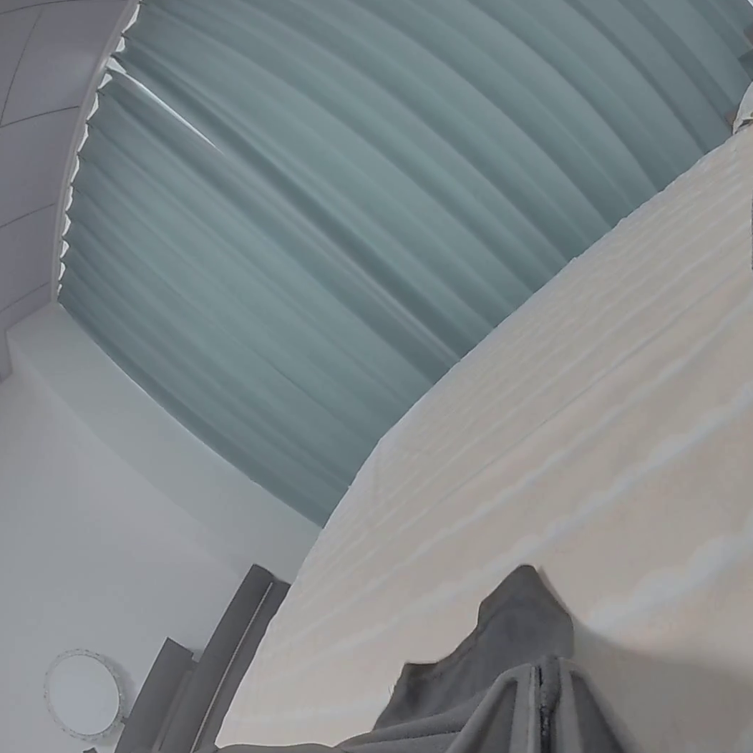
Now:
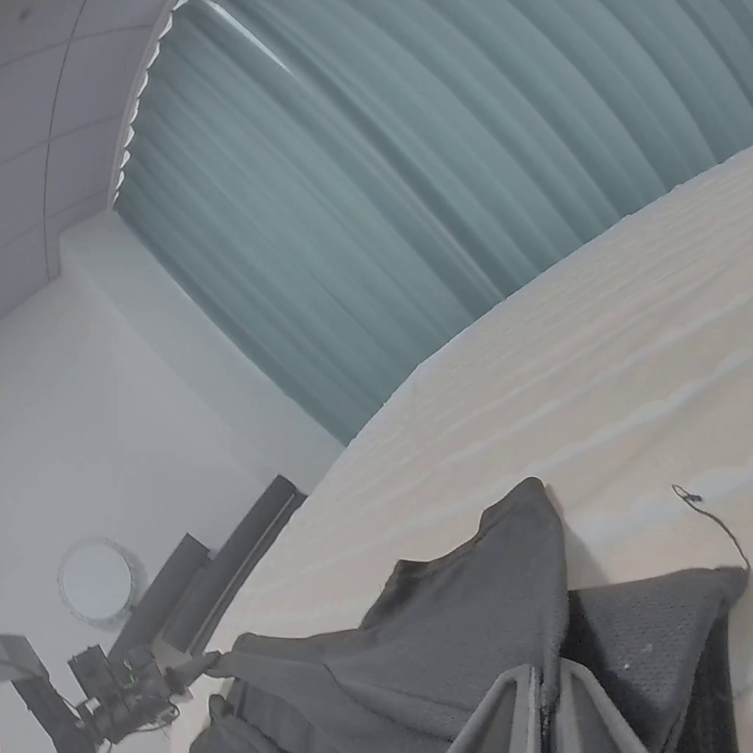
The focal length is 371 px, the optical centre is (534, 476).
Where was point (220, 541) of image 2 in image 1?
[203, 642]
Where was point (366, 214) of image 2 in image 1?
[309, 288]
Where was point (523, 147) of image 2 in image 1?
[458, 201]
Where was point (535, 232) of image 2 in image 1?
[482, 287]
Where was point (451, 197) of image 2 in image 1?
[392, 262]
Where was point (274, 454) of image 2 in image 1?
[247, 543]
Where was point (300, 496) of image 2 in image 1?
[282, 585]
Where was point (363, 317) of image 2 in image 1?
[320, 393]
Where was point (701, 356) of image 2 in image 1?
[721, 492]
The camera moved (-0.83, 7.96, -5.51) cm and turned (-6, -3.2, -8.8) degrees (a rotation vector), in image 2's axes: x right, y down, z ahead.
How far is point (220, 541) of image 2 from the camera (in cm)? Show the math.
In image 1: (203, 642)
Lens distortion: too large to triangulate
Estimated depth ≈ 179.6 cm
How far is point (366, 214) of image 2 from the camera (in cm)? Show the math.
In image 1: (309, 288)
Lens distortion: too large to triangulate
Estimated depth ≈ 132.6 cm
